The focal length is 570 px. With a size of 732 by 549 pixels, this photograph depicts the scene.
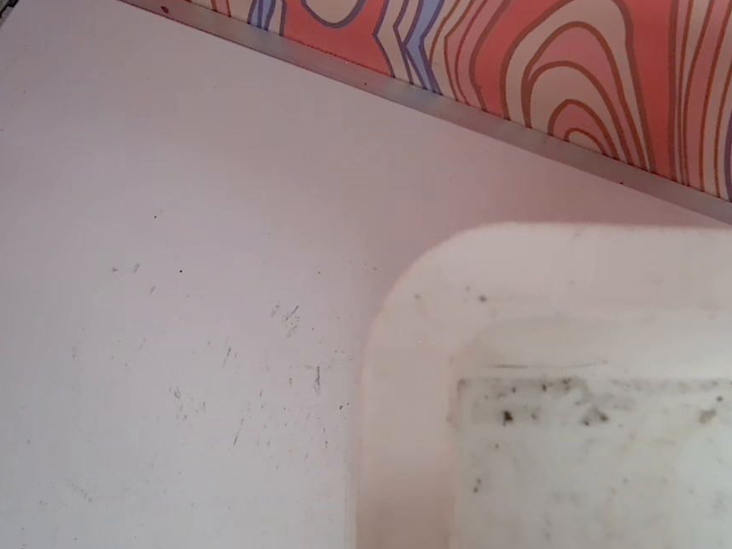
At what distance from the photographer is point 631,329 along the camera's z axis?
9.6 cm

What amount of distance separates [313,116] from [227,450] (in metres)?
0.232

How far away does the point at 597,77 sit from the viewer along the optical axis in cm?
40.1

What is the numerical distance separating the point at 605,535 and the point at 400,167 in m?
0.337

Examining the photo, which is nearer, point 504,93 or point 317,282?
point 317,282

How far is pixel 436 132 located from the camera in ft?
1.421

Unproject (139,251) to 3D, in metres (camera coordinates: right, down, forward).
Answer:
(-0.149, -0.013, 0.388)

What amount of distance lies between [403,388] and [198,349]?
0.983 feet

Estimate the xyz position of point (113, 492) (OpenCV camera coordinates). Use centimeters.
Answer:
(-14.7, 12.0, 33.2)

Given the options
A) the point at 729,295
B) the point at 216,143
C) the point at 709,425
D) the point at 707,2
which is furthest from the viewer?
the point at 216,143

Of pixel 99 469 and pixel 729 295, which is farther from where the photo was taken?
pixel 99 469

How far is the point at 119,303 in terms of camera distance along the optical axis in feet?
1.228

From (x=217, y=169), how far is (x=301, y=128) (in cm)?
6.7

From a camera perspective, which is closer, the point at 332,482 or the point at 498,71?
the point at 332,482

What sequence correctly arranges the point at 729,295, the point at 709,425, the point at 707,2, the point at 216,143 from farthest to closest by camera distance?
the point at 216,143, the point at 707,2, the point at 709,425, the point at 729,295

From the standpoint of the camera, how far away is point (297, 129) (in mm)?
428

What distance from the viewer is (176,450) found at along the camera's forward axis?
342mm

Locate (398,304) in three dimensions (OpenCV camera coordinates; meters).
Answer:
(0.006, 0.005, 0.093)

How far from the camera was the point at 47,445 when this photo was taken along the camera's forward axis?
13.40 inches

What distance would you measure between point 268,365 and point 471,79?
0.255m

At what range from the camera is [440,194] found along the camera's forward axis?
0.414 metres

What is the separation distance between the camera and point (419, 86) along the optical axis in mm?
466

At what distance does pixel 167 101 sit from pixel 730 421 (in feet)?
1.357
